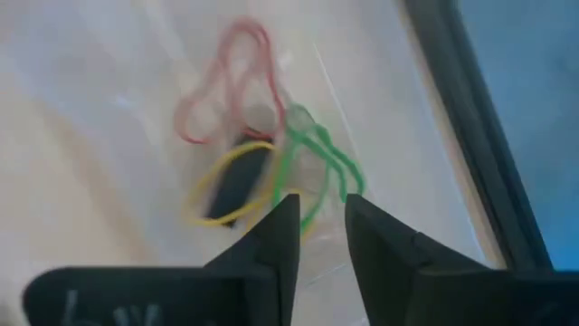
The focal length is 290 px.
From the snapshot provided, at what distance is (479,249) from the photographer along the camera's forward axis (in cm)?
22.3

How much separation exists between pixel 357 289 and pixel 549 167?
17.4 centimetres

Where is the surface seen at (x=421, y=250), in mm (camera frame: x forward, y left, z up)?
(65, -30, -20)

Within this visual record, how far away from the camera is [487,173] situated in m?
0.215

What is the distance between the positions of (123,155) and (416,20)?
0.214 m

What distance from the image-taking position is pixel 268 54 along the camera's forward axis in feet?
0.624

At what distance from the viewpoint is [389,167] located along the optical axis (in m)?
0.208

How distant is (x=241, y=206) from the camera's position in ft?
0.582

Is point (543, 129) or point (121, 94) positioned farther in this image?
point (543, 129)

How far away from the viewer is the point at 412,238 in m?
0.071

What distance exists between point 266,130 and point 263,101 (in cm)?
1.9

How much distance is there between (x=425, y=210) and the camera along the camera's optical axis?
214 millimetres

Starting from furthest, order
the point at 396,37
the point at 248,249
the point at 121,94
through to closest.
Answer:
the point at 396,37 > the point at 121,94 > the point at 248,249

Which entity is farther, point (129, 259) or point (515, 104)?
point (515, 104)

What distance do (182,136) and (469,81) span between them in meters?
0.201

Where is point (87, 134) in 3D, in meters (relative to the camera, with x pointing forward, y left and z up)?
(0.180, 0.123, 0.017)

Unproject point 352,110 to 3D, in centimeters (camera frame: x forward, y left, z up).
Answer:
(20.1, -4.4, 3.5)

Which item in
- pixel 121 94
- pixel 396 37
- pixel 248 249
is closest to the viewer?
pixel 248 249

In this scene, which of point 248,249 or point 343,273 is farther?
point 343,273

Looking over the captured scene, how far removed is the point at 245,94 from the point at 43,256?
6.37 inches

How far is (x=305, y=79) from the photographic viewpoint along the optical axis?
0.195m

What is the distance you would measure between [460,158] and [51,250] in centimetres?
28.2

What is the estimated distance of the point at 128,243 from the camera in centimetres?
18.8
